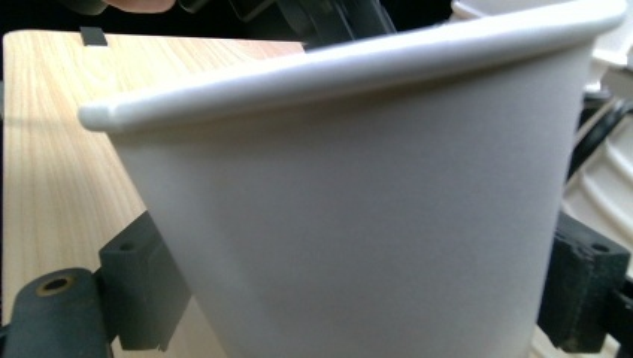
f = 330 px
Please determine how far apart pixel <433, 336> and pixel <597, 100> are. (Unit: cm)
Answer:
Looks like 15.0 cm.
how far away is pixel <250, 236> from the camera in this shot
(Unit: cm)
Answer:
5.1 cm from the camera.
Between pixel <36, 333> and pixel <156, 79>, what's the distance, in cm?
Answer:
About 31.5 cm.
depth from camera for pixel <394, 129>
(Unit: cm)
Answer:
About 4.2 cm from the camera.
camera to pixel <36, 333> longer than camera to pixel <156, 79>?
Answer:
no
